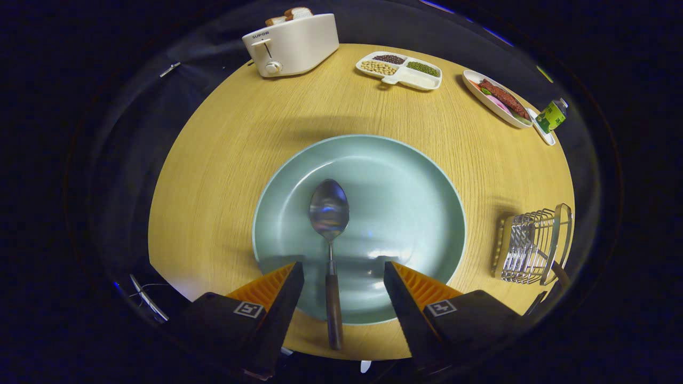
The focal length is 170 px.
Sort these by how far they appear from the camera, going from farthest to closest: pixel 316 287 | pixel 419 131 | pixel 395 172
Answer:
pixel 419 131, pixel 395 172, pixel 316 287

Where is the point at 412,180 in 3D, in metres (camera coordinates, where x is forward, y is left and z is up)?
(0.169, -0.068, 0.022)

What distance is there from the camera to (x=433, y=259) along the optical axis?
0.488 ft

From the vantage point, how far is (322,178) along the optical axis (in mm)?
173

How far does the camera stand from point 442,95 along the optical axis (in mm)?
215

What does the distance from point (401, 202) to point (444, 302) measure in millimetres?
117

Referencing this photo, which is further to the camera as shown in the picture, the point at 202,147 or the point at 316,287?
the point at 202,147

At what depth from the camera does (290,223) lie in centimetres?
16.3

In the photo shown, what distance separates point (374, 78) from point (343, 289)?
1.164ft

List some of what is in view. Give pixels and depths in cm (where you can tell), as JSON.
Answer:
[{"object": "wood-grain desk", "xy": [224, 160], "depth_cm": 20.2}, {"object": "smooth round plate", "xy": [416, 181], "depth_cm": 16.8}, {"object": "spoon", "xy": [330, 234], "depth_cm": 15.7}, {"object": "ribbed wire cutlery holder", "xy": [531, 245]}]

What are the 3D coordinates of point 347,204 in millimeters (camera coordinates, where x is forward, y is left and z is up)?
(164, -2, -6)

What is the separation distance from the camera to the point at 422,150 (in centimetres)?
18.8

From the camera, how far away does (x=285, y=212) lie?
164 mm

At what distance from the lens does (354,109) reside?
0.688 ft

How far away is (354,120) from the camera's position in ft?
0.668

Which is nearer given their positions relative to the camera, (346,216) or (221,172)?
(346,216)

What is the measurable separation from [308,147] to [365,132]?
0.081 m

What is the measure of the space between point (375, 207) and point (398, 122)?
13.3 cm
